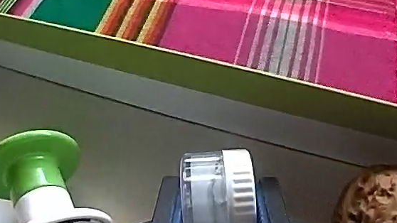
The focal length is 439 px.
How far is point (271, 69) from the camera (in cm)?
16.4
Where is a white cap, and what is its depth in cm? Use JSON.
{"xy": [217, 197], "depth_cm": 10.7}
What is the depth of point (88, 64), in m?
0.143
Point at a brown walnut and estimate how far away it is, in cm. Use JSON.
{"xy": [385, 218], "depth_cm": 9.9}
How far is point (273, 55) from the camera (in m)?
0.168
